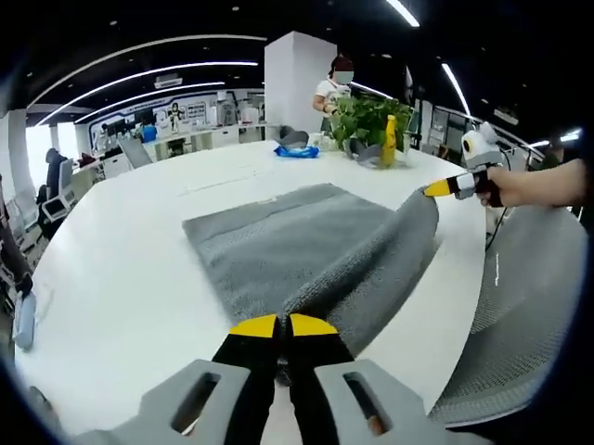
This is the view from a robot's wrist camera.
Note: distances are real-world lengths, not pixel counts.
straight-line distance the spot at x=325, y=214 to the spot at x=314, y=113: 341.4 centimetres
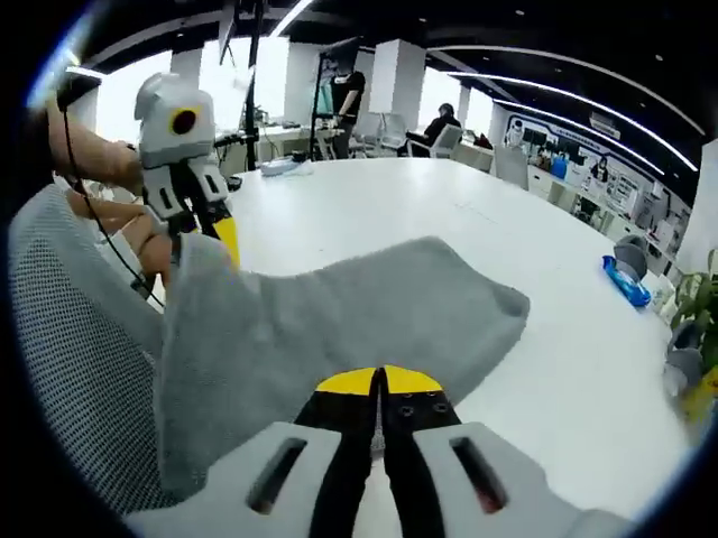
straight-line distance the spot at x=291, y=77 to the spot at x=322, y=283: 483.8 centimetres
